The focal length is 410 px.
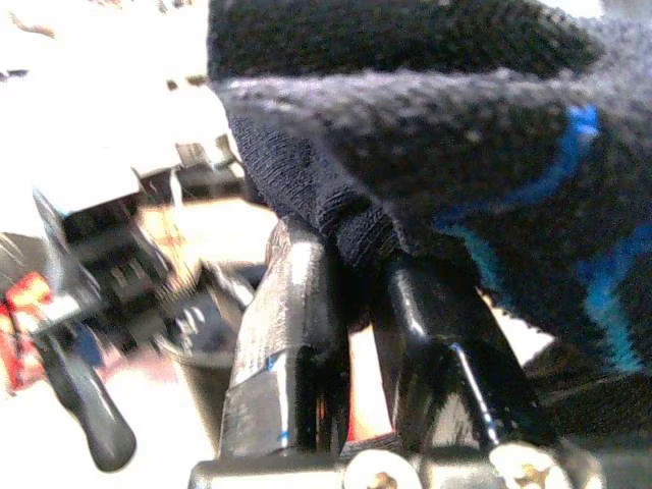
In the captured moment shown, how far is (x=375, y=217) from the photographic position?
0.213 feet

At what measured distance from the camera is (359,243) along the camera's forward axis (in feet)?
0.223

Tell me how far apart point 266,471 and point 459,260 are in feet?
0.130

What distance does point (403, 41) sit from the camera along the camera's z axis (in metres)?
0.056

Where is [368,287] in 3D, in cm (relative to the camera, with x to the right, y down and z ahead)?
(0.7, 0.9, 7.2)

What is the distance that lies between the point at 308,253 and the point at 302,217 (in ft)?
0.042

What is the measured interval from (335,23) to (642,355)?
0.066 meters

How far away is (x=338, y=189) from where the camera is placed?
67 millimetres

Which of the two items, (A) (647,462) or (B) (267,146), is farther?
(B) (267,146)

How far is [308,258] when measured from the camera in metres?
0.067

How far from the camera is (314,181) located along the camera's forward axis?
0.237 feet

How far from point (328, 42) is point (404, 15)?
11mm

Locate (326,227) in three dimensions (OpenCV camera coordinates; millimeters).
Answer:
(0, -1, 72)

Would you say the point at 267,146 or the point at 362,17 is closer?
the point at 362,17

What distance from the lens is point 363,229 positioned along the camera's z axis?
0.220ft

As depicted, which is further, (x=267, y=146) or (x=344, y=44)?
(x=267, y=146)

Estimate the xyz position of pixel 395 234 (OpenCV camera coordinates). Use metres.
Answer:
(0.011, 0.000, 0.064)

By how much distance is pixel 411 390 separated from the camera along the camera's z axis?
6.1 centimetres

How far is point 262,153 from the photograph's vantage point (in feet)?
0.264
